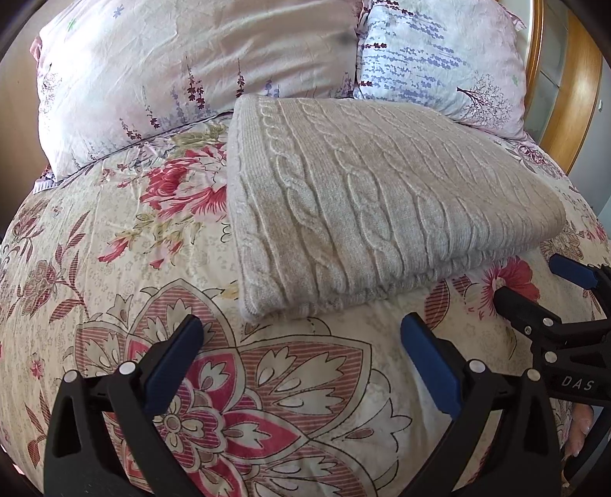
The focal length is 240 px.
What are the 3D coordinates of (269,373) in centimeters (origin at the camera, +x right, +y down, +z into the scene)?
(-1.6, 5.5, 9.5)

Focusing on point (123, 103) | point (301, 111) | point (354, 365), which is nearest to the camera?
point (354, 365)

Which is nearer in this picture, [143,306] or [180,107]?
[143,306]

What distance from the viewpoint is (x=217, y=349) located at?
10.2 cm

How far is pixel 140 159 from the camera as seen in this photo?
220mm

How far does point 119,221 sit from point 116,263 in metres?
0.049

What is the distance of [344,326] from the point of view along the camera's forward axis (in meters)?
0.108

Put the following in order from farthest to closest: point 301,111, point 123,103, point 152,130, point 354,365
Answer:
1. point 152,130
2. point 123,103
3. point 301,111
4. point 354,365

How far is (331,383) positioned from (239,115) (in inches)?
6.72

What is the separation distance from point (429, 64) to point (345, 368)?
387 millimetres

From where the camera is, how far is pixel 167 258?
0.442 ft

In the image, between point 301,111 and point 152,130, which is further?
point 152,130

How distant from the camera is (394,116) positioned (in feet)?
0.515

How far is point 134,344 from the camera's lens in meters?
0.099

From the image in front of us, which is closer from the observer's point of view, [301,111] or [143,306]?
[143,306]

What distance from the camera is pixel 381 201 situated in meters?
0.101

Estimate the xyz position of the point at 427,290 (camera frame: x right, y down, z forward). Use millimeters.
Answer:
(68, 23, 119)

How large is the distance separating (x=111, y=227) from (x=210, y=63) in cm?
20.8

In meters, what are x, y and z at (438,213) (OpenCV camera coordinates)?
(0.062, -0.017, 0.099)

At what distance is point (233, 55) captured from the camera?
200mm

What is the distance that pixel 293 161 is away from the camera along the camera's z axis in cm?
10.9

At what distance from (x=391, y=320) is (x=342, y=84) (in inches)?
12.45

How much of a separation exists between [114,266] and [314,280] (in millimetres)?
145
